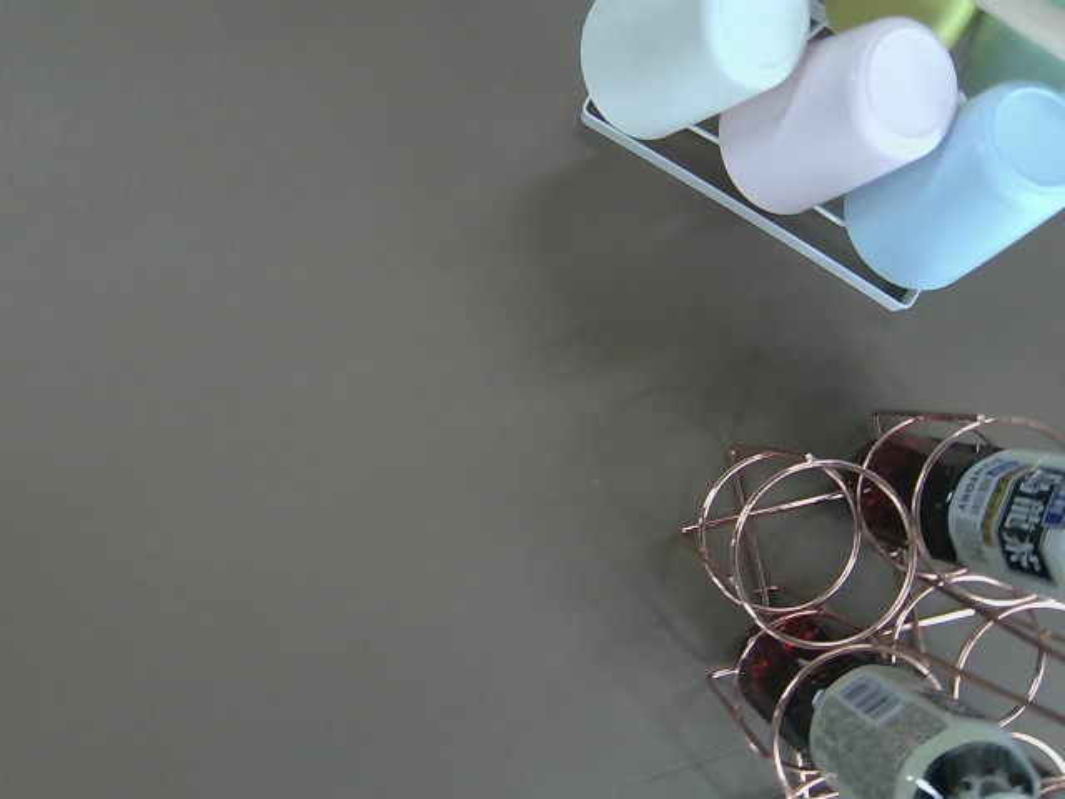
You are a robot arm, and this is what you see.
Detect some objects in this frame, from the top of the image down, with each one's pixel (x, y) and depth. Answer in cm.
1. pale mint cup: [654, 69], 32.9 cm
2. white wire cup rack: [693, 157], 46.2 cm
3. light blue cup: [997, 175], 32.2 cm
4. dark glass bottle: [901, 460], 42.7 cm
5. white wire cup rack: [782, 535], 47.0 cm
6. dark glass bottle: [769, 665], 41.9 cm

